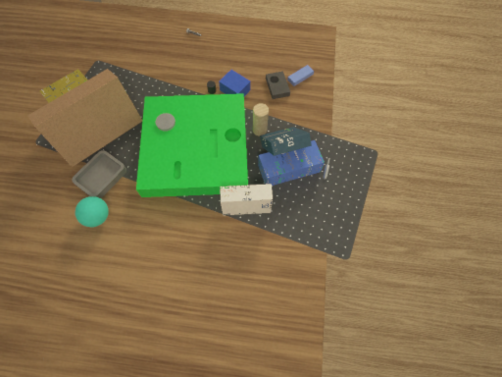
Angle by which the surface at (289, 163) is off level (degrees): 0
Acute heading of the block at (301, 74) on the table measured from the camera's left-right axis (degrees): 37
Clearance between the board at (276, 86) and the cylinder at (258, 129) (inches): 2.8
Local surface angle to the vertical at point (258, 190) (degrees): 90
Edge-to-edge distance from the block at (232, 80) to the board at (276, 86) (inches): 1.7
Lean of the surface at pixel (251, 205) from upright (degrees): 0
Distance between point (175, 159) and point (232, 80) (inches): 9.2
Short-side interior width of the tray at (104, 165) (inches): 2.2
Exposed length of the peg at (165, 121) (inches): 0.3
